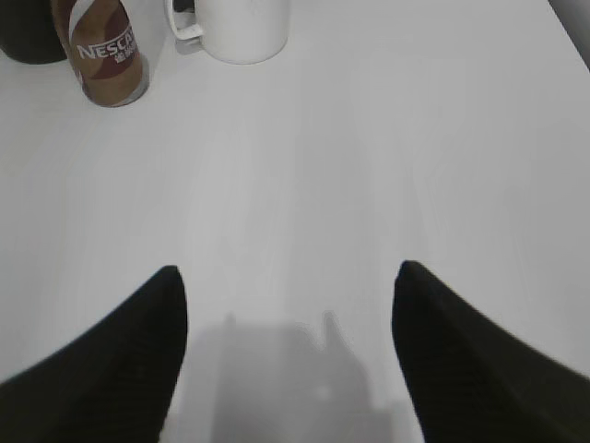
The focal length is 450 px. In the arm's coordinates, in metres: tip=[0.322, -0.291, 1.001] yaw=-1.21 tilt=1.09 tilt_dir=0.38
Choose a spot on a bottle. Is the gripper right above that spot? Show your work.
Bottle: pixel (95, 31)
Where the gripper would land: (298, 433)
Offset right in the picture ≈ -0.141 m
Offset up in the picture ≈ 0.250 m
Picture right, in the arm's axes = (cos(yaw), sin(yaw)) = (cos(-1.21), sin(-1.21)) = (0.353, -0.936)
Picture up, in the arm's axes = (-sin(yaw), cos(yaw)) = (0.936, 0.353)
Move = offset right * picture right + offset up * picture up = -0.141 * (0.353, -0.936) + 0.250 * (0.936, 0.353) = (0.184, 0.220) m
Target = tip + move = (0.322, -0.291) + (0.184, 0.220) = (0.506, -0.071) m
Length of the move = sqrt(0.184^2 + 0.220^2) = 0.287 m
Lined up (within 0.02 m)? 0.287 >= 0.02, so no
